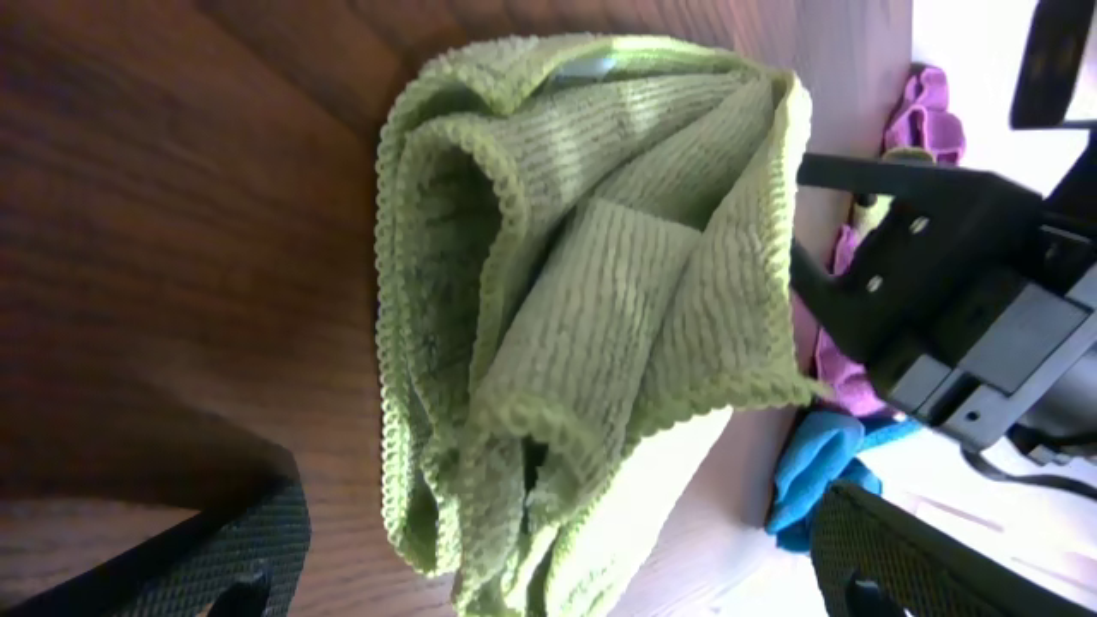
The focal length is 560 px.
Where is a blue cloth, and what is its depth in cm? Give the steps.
Position in the image: (832, 436)
Edges: (787, 548), (863, 418)
Apparent size = √((863 - 787)² + (548 - 418)²) = 151 px
Real size ≈ 13.6 cm
Distance = focal length × real size / apparent size = 560 × 13.6 / 151 = 50.4 cm
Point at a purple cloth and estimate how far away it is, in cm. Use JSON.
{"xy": [923, 127], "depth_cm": 52.6}
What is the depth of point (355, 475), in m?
0.110
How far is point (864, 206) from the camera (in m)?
0.453
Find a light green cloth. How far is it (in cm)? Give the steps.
Position in the image: (588, 160)
Edges: (377, 328), (790, 321)
Apparent size = √((790 - 377)² + (328 - 321)²) = 413 px
Real size ≈ 7.0 cm
Distance = focal length × real size / apparent size = 560 × 7.0 / 413 = 9.5 cm
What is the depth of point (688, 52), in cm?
12.5
